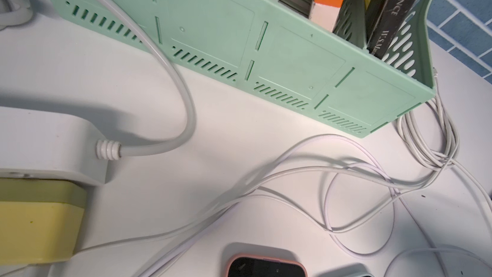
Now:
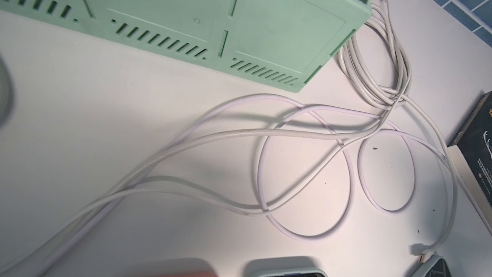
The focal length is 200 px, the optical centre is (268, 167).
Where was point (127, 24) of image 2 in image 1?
[264, 85]
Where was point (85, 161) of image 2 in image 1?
[227, 168]
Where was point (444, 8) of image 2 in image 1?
[485, 78]
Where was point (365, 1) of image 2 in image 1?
[431, 87]
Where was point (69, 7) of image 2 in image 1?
[235, 73]
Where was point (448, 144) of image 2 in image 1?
[491, 198]
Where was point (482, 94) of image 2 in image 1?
out of view
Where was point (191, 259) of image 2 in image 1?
[283, 251]
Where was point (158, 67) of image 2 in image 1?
[271, 111]
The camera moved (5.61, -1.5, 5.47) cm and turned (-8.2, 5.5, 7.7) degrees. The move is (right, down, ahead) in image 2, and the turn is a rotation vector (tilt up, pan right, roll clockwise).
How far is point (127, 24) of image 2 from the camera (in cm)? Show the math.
Same point in image 1: (264, 85)
Lens distortion: small, but non-square pixels can throw off triangulation
Depth by eye: about 12.7 cm
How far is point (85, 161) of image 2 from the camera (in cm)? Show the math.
Same point in image 1: (227, 168)
Lens distortion: small
Without the rotation = (227, 168) rotated by (8.2, -5.5, -7.7) degrees = (205, 146)
Parallax in x = 205 - 85 = 120 px
Pixels from centre = 205 - 268 = -63 px
Depth = (focal length * move right - pixels from centre * move ahead) / parallax = (200 * 5.61 - (-63) * 5.47) / 120 = (1122 - (-344.61)) / 120 = 1466.61 / 120 = 12.2 cm
